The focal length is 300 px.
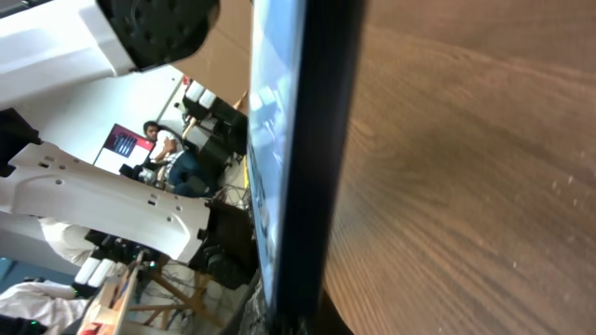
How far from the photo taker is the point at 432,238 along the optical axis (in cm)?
30.8

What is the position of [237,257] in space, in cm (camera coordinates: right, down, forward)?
(-7.1, 11.4, 37.5)

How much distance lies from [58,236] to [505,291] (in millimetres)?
2313

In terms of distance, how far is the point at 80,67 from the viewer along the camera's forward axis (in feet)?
0.663

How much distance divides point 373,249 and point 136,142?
3.067 meters

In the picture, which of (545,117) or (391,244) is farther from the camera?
(391,244)

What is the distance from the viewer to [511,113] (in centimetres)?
30.4

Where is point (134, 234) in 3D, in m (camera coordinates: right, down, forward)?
(-0.180, 0.076, 0.335)

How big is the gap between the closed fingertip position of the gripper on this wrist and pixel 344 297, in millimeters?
301

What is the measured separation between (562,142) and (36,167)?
0.482 m

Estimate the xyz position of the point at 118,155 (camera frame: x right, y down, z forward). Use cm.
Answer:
(-167.2, -9.6, 284.3)

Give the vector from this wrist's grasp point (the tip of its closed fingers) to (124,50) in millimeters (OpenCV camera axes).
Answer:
(-112, -111, 102)

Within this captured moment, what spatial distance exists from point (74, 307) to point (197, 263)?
112.48 inches

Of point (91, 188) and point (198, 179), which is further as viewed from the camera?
point (198, 179)

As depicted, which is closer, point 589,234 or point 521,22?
point 589,234

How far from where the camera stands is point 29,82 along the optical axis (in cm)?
20.7

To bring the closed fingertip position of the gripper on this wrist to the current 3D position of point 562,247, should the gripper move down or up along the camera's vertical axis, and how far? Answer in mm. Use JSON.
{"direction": "down", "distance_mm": 26}

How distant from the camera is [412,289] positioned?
0.982 feet

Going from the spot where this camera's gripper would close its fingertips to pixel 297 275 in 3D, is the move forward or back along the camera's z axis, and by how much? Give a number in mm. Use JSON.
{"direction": "back", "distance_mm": 37}

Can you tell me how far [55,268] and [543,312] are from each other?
5.061m

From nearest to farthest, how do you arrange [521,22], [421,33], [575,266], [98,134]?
[575,266], [521,22], [421,33], [98,134]

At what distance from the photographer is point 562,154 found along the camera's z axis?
0.250 meters

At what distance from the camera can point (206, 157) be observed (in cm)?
401.0

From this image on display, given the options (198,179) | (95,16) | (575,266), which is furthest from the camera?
(198,179)

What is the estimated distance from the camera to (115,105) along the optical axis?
3955mm

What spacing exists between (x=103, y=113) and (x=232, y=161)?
1.762 metres

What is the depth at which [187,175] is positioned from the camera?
142.06 inches
